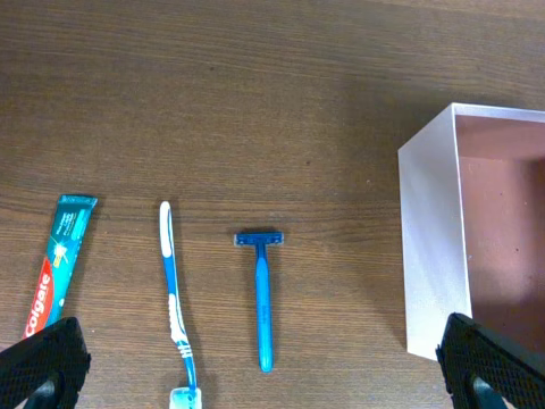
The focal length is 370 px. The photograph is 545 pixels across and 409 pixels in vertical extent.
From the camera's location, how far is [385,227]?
13.67 inches

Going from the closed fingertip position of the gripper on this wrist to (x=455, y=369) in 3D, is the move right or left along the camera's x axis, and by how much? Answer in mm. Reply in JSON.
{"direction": "right", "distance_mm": 47}

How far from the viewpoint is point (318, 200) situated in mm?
347

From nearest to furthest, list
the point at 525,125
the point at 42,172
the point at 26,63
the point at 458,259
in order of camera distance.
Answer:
1. the point at 458,259
2. the point at 525,125
3. the point at 42,172
4. the point at 26,63

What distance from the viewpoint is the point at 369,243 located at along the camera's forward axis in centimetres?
34.1

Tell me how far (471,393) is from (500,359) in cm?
1.6

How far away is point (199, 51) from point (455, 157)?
10.38 inches

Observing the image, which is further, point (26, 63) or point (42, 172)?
point (26, 63)

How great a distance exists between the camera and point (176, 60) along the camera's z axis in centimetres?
36.9

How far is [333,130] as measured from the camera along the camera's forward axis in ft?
1.208

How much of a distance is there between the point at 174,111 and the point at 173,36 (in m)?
0.086

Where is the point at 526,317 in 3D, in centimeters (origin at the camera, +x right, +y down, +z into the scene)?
(23.2, 10.3, 33.8)

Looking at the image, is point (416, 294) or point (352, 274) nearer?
point (416, 294)

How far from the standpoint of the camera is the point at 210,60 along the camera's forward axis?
0.374 meters

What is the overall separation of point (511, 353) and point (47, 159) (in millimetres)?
365

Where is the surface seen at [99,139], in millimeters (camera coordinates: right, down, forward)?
(-161, -61, 338)

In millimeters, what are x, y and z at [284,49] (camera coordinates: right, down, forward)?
(12, -163, 387)

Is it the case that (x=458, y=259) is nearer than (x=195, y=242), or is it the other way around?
(x=458, y=259)

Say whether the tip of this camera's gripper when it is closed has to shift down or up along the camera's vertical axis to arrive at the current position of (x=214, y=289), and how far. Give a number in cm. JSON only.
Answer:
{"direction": "down", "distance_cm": 3.8}

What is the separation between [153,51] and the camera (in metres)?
0.369

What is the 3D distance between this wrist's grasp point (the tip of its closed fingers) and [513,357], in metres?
0.055

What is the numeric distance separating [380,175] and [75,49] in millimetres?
326

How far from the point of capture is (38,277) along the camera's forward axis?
0.301m

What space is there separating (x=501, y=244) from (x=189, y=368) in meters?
0.306

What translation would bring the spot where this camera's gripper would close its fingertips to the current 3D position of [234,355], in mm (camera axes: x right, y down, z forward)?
(-29, 90, 208)

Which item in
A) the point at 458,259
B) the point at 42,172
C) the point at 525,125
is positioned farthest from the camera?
the point at 42,172

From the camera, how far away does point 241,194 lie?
1.114 ft
